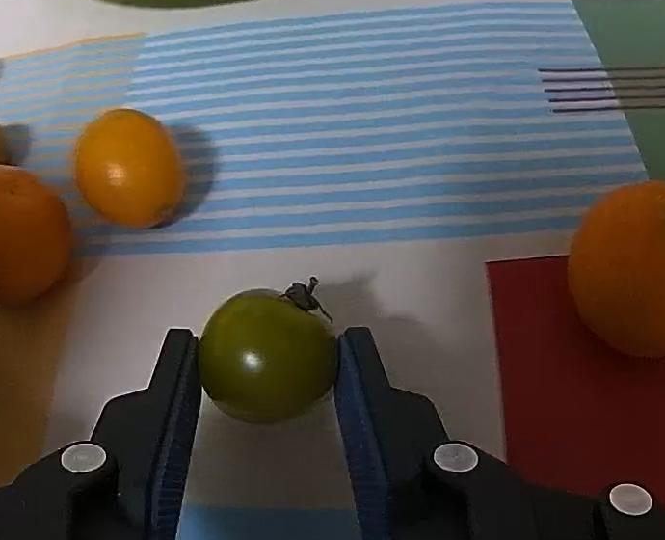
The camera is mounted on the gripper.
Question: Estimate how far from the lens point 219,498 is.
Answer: 12.9 cm

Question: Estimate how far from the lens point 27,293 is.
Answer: 14.4 cm

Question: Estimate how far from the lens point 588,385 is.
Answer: 13.3 cm

